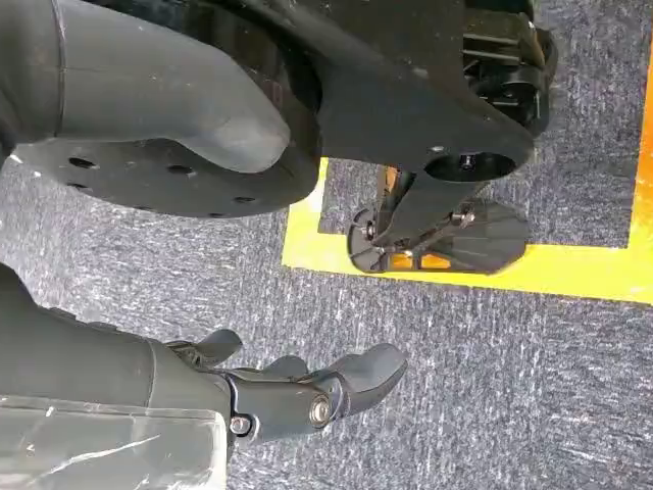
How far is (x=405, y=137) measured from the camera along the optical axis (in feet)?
0.68

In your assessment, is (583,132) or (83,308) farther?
(83,308)

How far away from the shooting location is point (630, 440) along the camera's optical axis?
470 millimetres

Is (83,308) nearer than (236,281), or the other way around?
(236,281)

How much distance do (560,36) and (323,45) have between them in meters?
0.55

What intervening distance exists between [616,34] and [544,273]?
29.2 centimetres

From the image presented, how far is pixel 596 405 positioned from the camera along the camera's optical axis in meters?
0.49

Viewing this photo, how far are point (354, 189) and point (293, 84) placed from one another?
20.66 inches

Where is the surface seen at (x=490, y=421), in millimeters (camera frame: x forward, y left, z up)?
(526, -188, -205)

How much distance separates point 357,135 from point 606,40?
500mm

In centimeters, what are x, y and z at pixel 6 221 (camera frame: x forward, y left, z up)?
(111.0, 86.1, 6.5)

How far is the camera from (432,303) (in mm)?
582

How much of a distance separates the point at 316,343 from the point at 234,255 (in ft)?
0.70

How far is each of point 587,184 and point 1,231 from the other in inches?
51.66

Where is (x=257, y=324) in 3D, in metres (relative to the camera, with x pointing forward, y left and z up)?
(0.697, 0.111, -0.126)

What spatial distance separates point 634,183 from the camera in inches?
20.03

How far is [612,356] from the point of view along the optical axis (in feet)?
1.60

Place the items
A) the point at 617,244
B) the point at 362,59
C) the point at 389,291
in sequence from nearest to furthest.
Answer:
1. the point at 362,59
2. the point at 617,244
3. the point at 389,291

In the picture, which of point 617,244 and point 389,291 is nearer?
point 617,244

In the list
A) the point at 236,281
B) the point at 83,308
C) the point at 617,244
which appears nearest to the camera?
the point at 617,244

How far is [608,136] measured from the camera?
527 mm

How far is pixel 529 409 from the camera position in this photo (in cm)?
51.2

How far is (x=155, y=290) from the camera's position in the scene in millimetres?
815
